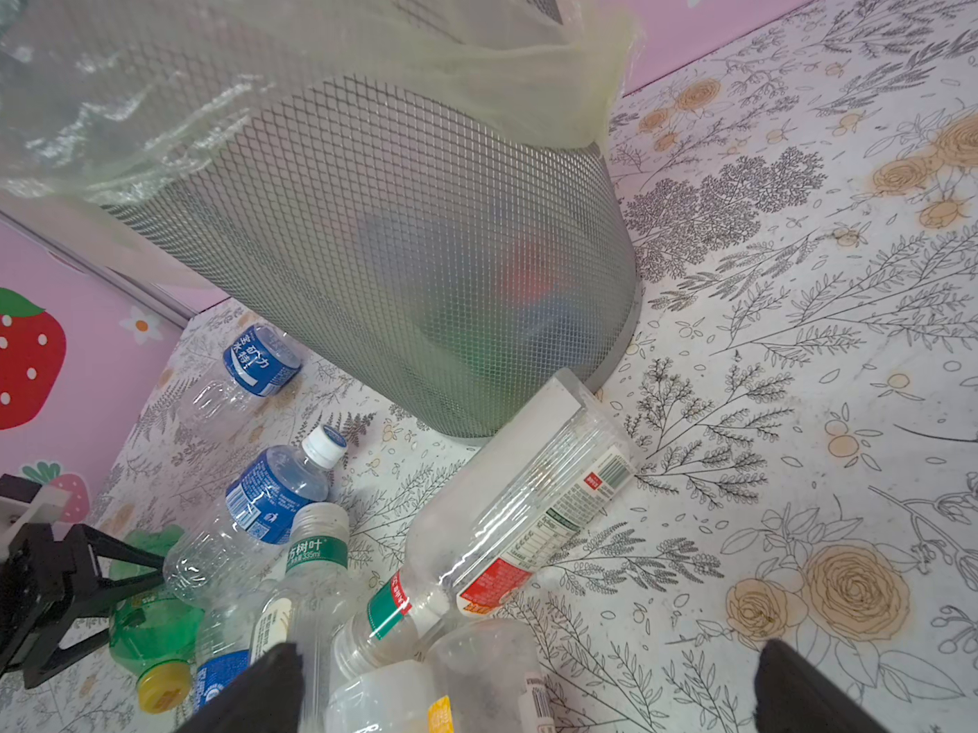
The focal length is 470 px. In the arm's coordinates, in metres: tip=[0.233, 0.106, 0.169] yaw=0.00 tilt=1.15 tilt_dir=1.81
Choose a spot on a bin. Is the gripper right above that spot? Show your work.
Bin: pixel (447, 251)
Where the gripper would land: (691, 718)
Error right in the image ≈ -0.042 m
Error up in the image ≈ 0.159 m
Image right, in the arm's axes = (cos(yaw), sin(yaw)) = (cos(0.00), sin(0.00)) = (1.000, 0.000)
Image up, in the arm's axes = (-sin(yaw), cos(yaw)) = (0.000, 1.000)
Move = error right × image right + error up × image up = -0.042 × (1.000, 0.000) + 0.159 × (0.000, 1.000) = (-0.042, 0.159) m
Goal = tip + move = (0.233, 0.106) + (-0.042, 0.159) = (0.191, 0.265) m
Distance to move = √((-0.042)² + 0.159²) = 0.164 m
Lined up (within 0.02 m)? 0.164 ≥ 0.02, so no
